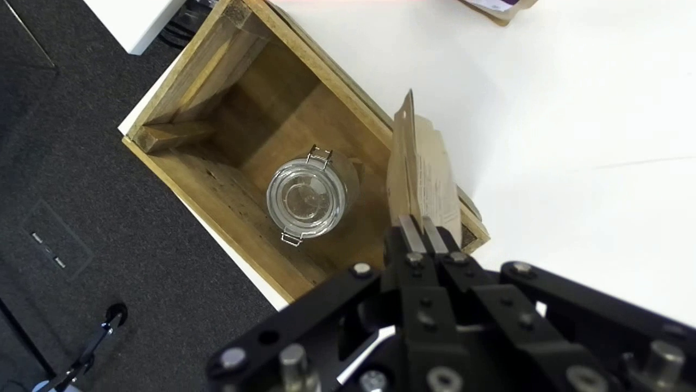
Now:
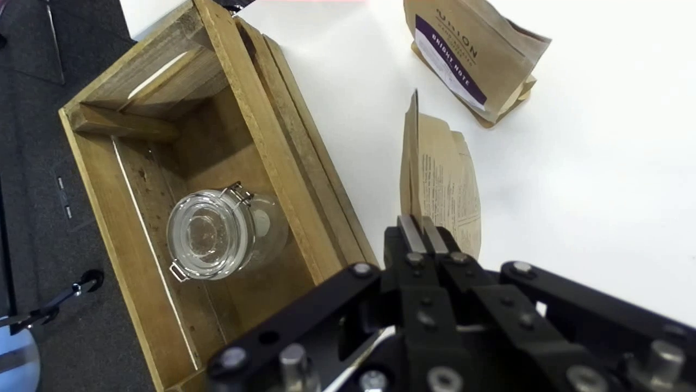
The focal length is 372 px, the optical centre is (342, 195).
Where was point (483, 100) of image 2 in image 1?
[514, 2]
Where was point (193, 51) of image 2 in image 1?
[228, 41]
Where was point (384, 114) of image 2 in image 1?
[409, 44]
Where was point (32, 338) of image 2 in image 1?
[79, 390]
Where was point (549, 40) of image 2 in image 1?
out of view
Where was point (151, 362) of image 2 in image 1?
hidden
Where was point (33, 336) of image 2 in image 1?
[79, 388]
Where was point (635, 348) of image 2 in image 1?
on the gripper
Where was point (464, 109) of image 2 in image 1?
[479, 16]
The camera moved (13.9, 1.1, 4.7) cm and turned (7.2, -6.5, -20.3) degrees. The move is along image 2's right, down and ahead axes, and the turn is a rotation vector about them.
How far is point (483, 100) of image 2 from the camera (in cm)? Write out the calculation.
In image 1: (514, 2)
Lens distortion: small
Corrected for the turn = (514, 2) rotated by (-7.2, 6.5, 20.3) degrees = (609, 125)
Shift in x = 609 − 483 = 126 px
Pixels from centre = 609 − 342 = 267 px
Depth = (focal length × move right − pixels from centre × move ahead) ÷ shift = (372 × 13.9 − 267 × 4.7) ÷ 126 = (5170.8 − 1254.9) ÷ 126 = 3915.9 ÷ 126 = 31.1 cm
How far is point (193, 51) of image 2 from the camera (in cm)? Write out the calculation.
In image 1: (228, 41)
Lens distortion: small
Corrected for the turn = (228, 41) rotated by (-7.2, 6.5, 20.3) degrees = (324, 74)
Shift in x = 324 − 193 = 131 px
Pixels from centre = 324 − 342 = -18 px
Depth = (focal length × move right − pixels from centre × move ahead) ÷ shift = (372 × 13.9 − (-18) × 4.7) ÷ 131 = (5170.8 − (-84.6)) ÷ 131 = 5255.4 ÷ 131 = 40.1 cm
